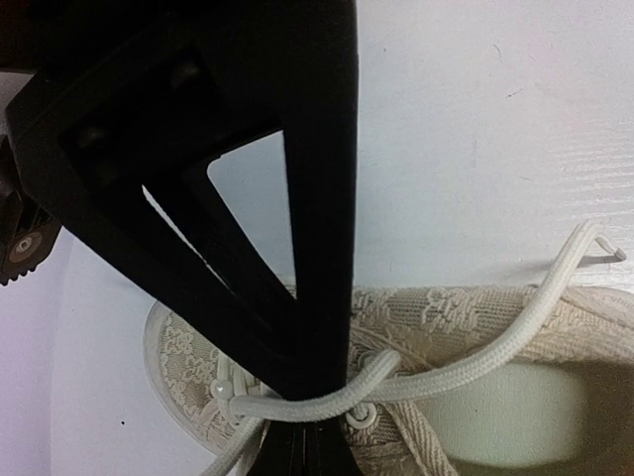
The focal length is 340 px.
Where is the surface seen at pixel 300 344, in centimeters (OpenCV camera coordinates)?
(-0.2, 2.5, 7.2)

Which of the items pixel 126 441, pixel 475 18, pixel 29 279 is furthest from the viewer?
pixel 29 279

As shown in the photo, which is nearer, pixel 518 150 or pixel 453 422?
pixel 453 422

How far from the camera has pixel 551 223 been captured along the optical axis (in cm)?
12.5

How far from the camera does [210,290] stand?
2.62 inches

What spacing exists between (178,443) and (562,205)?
292 mm

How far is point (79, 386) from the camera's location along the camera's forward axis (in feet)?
1.112

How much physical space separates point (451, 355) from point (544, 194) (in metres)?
0.101

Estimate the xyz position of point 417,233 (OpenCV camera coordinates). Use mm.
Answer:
(54, 1, 162)

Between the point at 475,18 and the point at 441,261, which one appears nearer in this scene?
the point at 441,261

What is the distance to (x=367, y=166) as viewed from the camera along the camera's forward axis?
191mm

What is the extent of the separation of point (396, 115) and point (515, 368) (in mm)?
152

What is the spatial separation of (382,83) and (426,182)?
0.079 m

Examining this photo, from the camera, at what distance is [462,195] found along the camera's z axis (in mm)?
154

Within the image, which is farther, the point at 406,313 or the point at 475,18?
the point at 475,18

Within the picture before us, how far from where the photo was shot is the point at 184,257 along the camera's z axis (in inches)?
2.51

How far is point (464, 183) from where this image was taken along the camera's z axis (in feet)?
0.508

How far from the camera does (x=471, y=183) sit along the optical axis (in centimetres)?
15.3

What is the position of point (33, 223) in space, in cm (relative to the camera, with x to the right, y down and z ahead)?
(-8.2, -0.2, 7.8)

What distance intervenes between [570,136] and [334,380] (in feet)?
0.512

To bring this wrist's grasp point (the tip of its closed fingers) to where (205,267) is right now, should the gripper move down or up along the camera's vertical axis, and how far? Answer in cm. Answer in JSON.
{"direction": "up", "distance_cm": 4.5}

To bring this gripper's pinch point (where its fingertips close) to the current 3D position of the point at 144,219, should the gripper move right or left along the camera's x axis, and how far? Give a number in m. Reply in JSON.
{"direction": "left", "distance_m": 0.031}

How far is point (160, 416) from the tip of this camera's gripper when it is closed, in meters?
0.211

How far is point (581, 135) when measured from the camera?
124 millimetres

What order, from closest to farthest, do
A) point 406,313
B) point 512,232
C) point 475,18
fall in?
point 406,313, point 512,232, point 475,18

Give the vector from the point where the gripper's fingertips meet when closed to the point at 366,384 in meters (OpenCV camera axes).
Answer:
(0.015, -0.012, -0.012)

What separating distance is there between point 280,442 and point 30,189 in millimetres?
74
